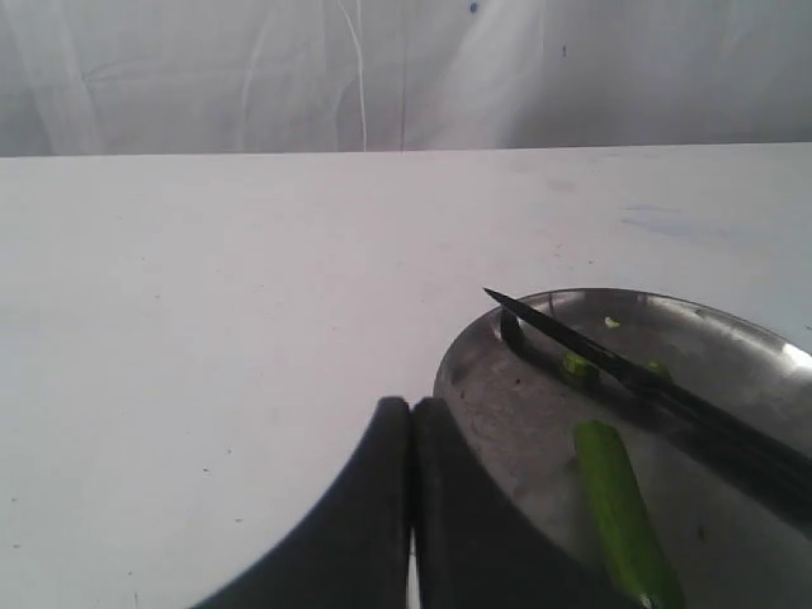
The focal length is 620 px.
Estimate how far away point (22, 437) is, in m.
0.323
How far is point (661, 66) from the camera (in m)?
0.783
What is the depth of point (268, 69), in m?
0.732
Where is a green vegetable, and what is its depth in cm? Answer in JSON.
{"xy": [641, 571], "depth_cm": 24.7}
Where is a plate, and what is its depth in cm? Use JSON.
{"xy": [740, 551], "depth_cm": 27.5}
